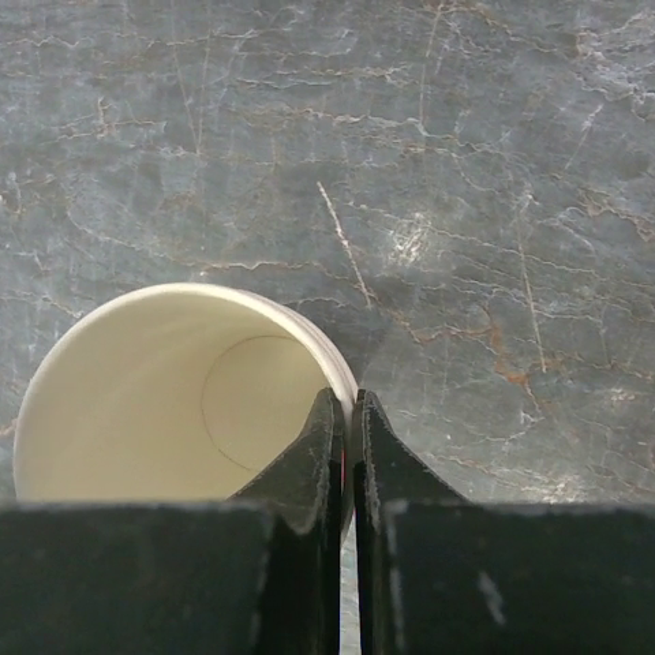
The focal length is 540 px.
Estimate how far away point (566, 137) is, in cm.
22.9
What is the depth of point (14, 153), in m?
0.343
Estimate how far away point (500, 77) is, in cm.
23.5
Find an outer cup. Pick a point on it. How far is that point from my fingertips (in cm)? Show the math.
Where the fingertips would meet: pixel (350, 403), depth ≈ 14.9 cm
Outer cup: pixel (179, 388), depth ≈ 18.8 cm
Forward = object depth - fingertip depth = 18.8 - 14.9 = 3.9 cm
Right of the fingertips ≈ -6.1 cm
Down from the fingertips ≈ 0.0 cm
Distance = sqrt(forward^2 + right^2 + down^2) = sqrt(3.9^2 + (-6.1)^2 + 0.0^2) = 7.2 cm
